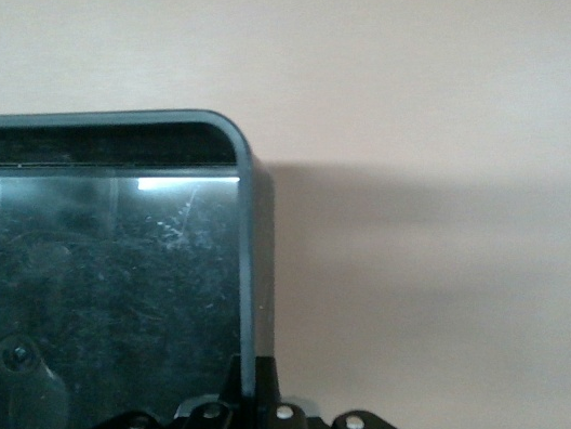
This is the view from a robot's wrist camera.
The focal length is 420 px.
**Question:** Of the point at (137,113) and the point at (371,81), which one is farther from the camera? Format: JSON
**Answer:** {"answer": "point at (371,81)"}

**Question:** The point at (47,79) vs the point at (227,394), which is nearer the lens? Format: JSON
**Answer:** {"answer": "point at (227,394)"}

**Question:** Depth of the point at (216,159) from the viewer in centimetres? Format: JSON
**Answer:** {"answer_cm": 19.6}

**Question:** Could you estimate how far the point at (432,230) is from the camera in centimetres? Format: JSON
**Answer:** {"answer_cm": 29.4}

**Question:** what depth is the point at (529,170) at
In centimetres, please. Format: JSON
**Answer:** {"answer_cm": 28.6}

